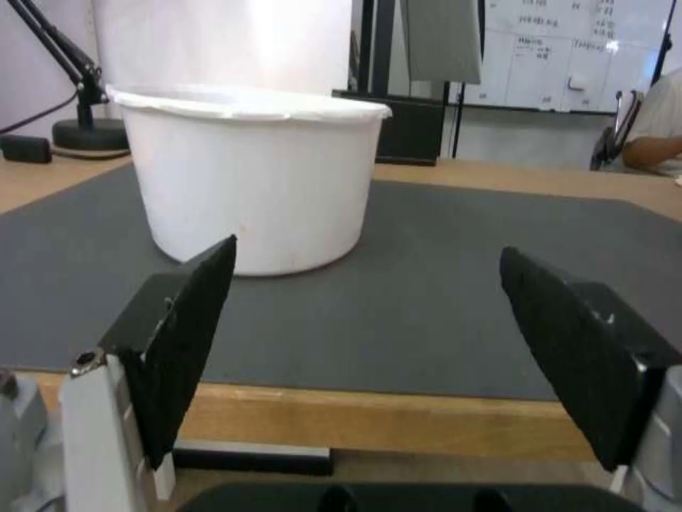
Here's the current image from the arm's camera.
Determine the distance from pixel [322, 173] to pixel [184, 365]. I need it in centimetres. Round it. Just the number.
17
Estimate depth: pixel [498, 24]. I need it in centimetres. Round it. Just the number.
272
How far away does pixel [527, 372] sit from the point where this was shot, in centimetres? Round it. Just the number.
21
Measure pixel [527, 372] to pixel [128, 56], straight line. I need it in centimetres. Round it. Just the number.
87
